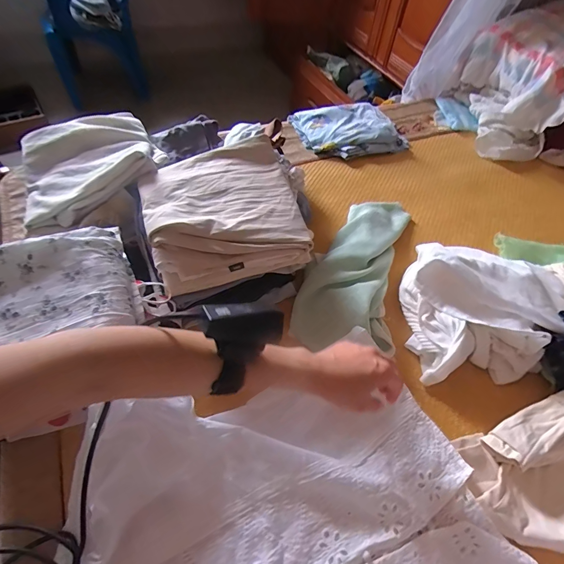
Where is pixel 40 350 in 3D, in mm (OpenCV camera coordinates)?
(-161, 46, 233)

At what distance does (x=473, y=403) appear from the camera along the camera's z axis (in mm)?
502

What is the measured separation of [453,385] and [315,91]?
154.0cm

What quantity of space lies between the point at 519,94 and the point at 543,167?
19.2 cm

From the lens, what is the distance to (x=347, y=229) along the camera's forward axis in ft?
2.172

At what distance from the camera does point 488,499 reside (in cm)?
40.0

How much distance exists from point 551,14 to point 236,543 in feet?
4.322

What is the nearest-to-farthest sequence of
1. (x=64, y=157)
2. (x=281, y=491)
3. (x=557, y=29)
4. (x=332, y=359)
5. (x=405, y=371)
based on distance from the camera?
(x=332, y=359) → (x=281, y=491) → (x=405, y=371) → (x=64, y=157) → (x=557, y=29)

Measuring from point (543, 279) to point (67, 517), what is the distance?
73.7 centimetres

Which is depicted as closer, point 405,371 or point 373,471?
point 373,471

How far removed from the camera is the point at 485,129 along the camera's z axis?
0.932 meters

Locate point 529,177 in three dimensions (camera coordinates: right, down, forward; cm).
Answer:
(60.3, -25.6, 85.5)

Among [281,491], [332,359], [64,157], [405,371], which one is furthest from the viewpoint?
[64,157]

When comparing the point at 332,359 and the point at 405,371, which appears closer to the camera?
the point at 332,359

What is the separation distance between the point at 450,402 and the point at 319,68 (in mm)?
1574

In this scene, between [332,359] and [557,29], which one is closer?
[332,359]

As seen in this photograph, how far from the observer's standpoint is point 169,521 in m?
0.387

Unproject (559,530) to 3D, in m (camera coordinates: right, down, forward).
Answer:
(0.313, 0.281, 0.395)

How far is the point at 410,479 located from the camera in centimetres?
43.2

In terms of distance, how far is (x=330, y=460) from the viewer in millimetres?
418

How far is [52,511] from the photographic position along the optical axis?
38.0 cm

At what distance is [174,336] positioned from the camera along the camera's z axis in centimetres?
28.7

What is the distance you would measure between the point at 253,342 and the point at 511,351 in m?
0.426
